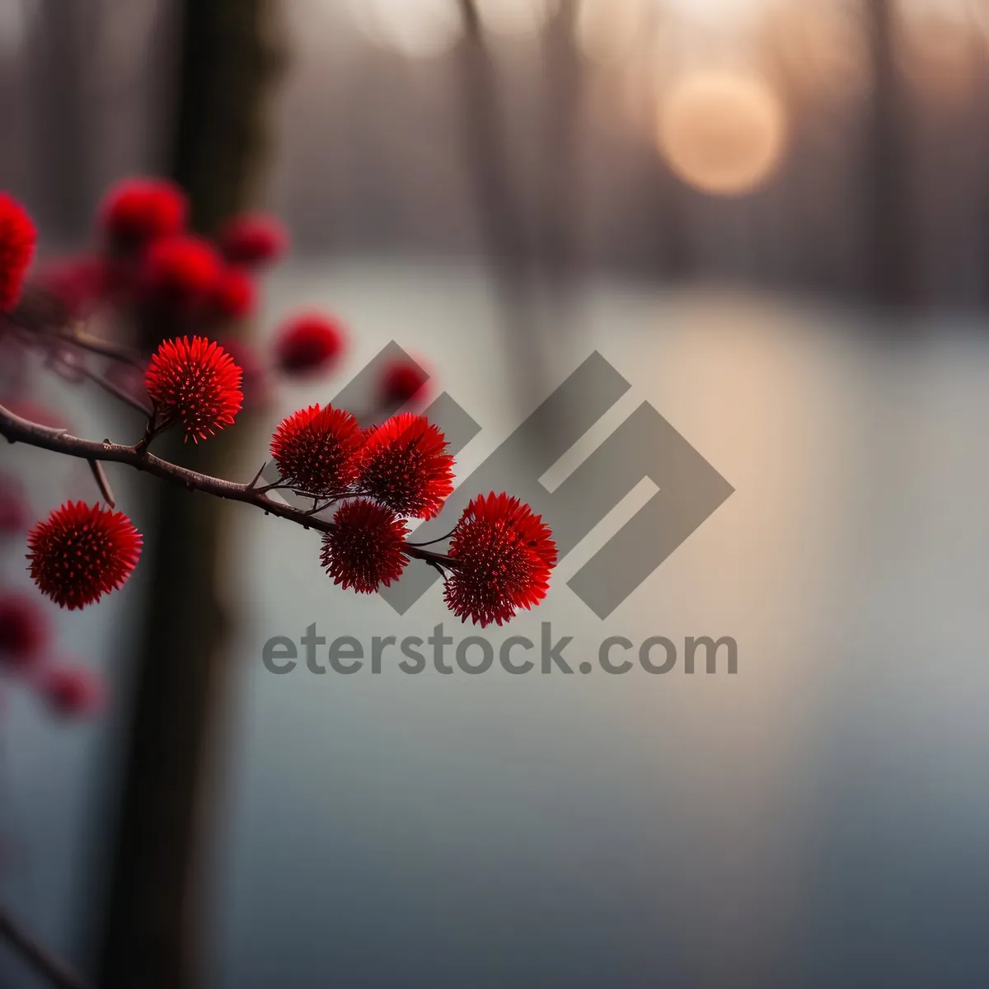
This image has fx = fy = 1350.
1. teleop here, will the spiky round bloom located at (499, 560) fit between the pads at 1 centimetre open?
No.
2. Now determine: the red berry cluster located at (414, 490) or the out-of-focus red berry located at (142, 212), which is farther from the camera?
The out-of-focus red berry.
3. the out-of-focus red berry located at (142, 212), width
Around 2.7 centimetres.
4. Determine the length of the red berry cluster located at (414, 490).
Around 5.7 centimetres.
